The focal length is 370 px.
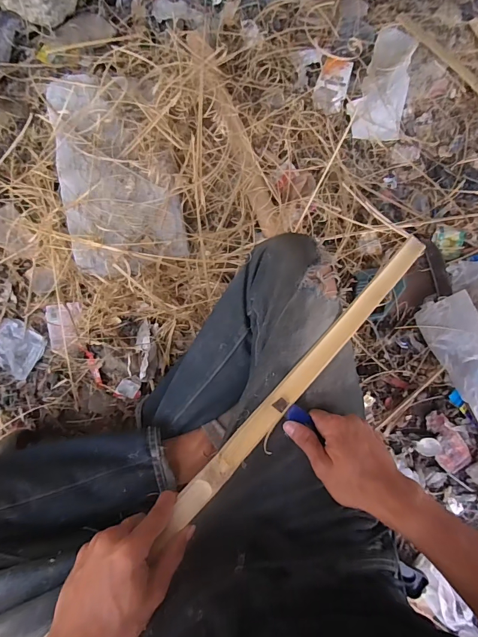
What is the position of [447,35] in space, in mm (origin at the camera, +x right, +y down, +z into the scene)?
(459, -624, 816)

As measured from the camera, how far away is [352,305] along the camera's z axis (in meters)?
0.513

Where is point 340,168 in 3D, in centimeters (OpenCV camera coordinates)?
(20.5, -30.3, 74.9)

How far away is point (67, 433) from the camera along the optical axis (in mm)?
679

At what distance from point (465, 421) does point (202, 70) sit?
816 millimetres

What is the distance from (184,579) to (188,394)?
26.2cm

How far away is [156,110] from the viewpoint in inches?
24.63

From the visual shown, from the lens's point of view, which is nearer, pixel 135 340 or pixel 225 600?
pixel 225 600

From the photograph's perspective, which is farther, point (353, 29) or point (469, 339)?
point (353, 29)

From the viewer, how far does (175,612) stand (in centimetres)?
34.9

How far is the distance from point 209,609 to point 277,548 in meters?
0.093

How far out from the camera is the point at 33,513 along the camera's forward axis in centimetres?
48.1

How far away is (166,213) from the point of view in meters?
0.641

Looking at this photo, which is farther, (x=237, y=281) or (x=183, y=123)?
(x=183, y=123)

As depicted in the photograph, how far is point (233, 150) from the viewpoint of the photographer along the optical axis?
0.676 m

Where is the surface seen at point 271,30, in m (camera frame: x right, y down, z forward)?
(0.070, -0.615, 0.793)

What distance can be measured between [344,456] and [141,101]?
25.23 inches

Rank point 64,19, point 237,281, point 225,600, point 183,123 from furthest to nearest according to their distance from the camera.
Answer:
point 64,19, point 183,123, point 237,281, point 225,600

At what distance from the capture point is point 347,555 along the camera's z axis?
1.347 ft

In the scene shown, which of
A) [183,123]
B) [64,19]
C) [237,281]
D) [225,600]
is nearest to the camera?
[225,600]

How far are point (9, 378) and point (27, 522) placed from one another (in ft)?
0.936

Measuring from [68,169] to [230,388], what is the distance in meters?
0.465

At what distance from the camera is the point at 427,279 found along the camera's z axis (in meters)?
0.762
